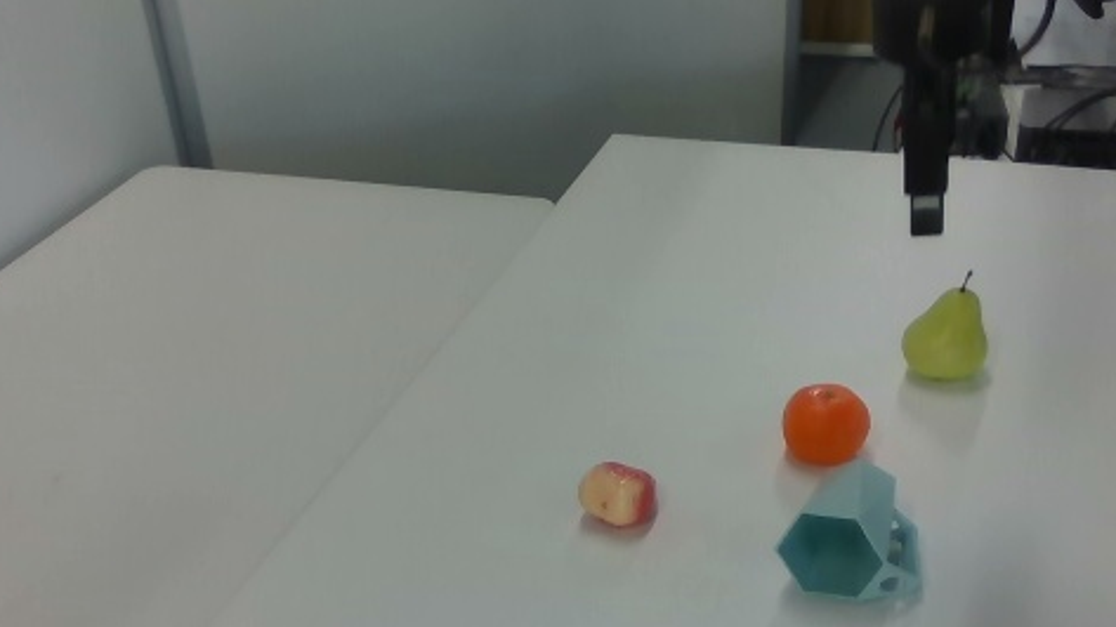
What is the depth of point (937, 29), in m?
0.91
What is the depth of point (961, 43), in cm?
91.3
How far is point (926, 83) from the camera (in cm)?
92.9
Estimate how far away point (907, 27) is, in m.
0.91
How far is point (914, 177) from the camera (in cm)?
94.0
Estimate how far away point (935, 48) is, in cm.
91.3
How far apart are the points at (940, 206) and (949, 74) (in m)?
0.09
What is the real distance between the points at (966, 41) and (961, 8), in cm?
2.3
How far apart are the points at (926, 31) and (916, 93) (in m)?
0.04
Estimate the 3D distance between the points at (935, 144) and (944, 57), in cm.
5.5
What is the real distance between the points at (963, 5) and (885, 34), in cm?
5.1
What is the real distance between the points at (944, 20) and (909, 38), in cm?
2.4
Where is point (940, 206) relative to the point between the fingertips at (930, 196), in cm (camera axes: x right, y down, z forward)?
-0.8, 1.8, -5.0
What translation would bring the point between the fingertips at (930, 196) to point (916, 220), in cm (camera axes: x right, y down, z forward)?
-2.3, 2.7, -4.7
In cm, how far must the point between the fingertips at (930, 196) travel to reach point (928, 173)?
8.2
